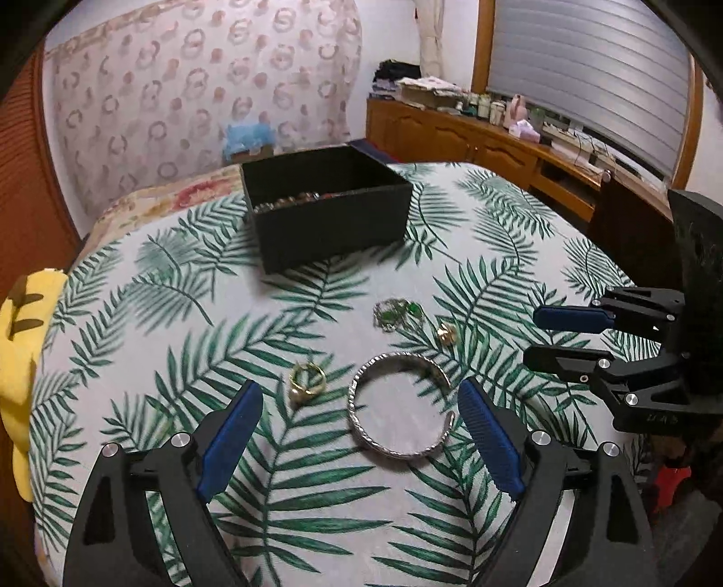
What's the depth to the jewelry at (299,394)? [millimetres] About 144mm.
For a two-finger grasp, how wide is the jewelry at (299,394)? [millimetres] About 20mm.
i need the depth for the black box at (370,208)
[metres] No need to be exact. About 0.20m.
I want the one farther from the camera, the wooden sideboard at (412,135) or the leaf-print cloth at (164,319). The wooden sideboard.
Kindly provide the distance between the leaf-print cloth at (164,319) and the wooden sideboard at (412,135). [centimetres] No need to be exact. About 192cm.
